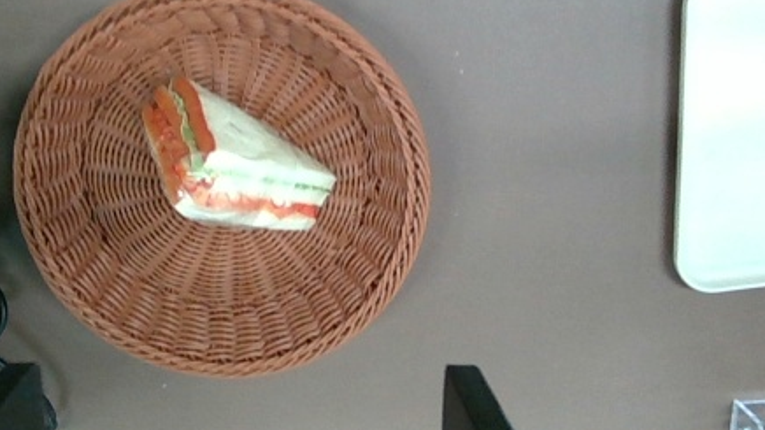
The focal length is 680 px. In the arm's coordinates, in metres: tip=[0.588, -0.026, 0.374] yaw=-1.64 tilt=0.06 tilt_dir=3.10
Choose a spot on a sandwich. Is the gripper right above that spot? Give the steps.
Sandwich: pixel (228, 162)
Spot straight below the gripper: (279, 123)
Offset right in the image ≈ -0.027 m
Offset up in the image ≈ -0.004 m
Image right, in the arm's axes = (cos(yaw), sin(yaw)) = (cos(-1.64), sin(-1.64)) = (-0.069, -0.998)
Image up, in the arm's axes = (-sin(yaw), cos(yaw)) = (0.998, -0.069)
Move = offset right · image right + offset up · image up = -0.027 · (-0.069, -0.998) + (-0.004) · (0.998, -0.069) = (-0.002, 0.027) m
New position = tip + move = (0.588, -0.026) + (-0.002, 0.027) = (0.586, 0.001) m
Length of the move = √((-0.002)² + 0.027²) = 0.027 m
Lined up (within 0.02 m)? 0.027 ≥ 0.02, so no
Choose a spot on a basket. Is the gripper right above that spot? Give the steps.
Basket: pixel (85, 272)
Spot straight below the gripper: (279, 123)
Offset right in the image ≈ -0.148 m
Offset up in the image ≈ -0.110 m
Image right, in the arm's axes = (cos(yaw), sin(yaw)) = (cos(-1.64), sin(-1.64)) = (-0.069, -0.998)
Image up, in the arm's axes = (-sin(yaw), cos(yaw)) = (0.998, -0.069)
Move = offset right · image right + offset up · image up = -0.148 · (-0.069, -0.998) + (-0.110) · (0.998, -0.069) = (-0.100, 0.155) m
New position = tip + move = (0.588, -0.026) + (-0.100, 0.155) = (0.488, 0.129) m
Length of the move = √((-0.100)² + 0.155²) = 0.184 m
Lined up (within 0.02 m)? 0.184 ≥ 0.02, so no
